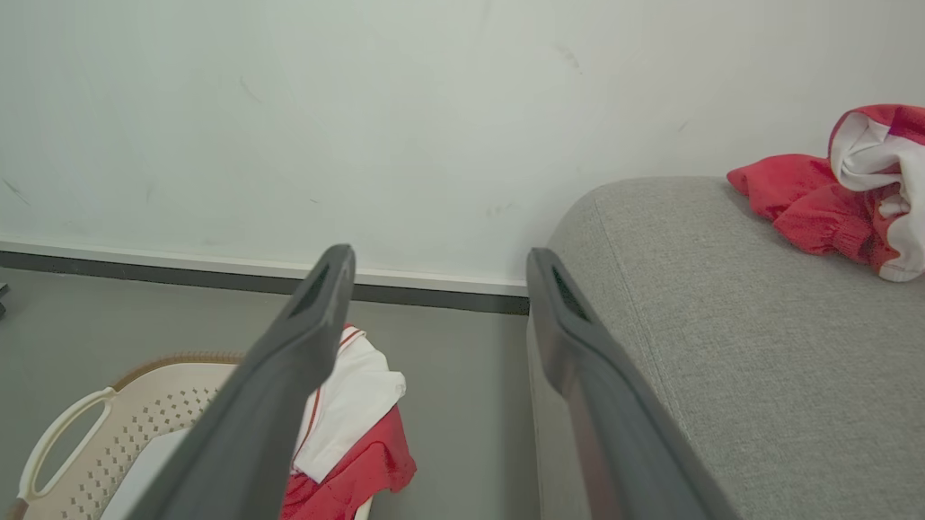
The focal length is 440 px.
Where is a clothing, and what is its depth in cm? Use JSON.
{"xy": [908, 199], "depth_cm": 25.2}
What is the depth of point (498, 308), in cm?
77.1
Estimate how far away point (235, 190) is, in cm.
69.9
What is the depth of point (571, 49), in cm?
53.5
